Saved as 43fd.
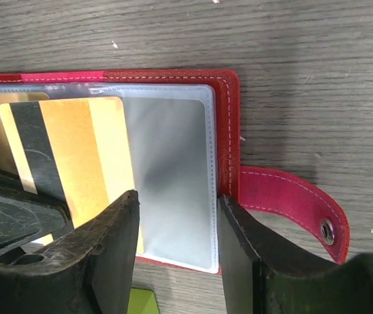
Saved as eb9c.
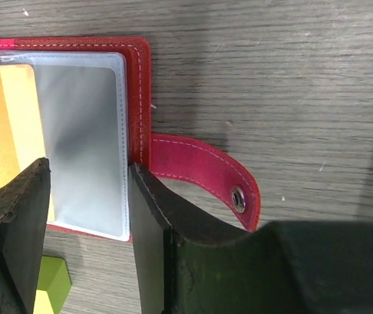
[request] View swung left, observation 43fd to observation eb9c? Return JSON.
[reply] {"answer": "no"}
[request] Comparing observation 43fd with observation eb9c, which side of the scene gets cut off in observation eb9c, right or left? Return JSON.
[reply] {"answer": "left"}
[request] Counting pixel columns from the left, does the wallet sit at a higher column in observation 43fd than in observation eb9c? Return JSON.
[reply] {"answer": "yes"}
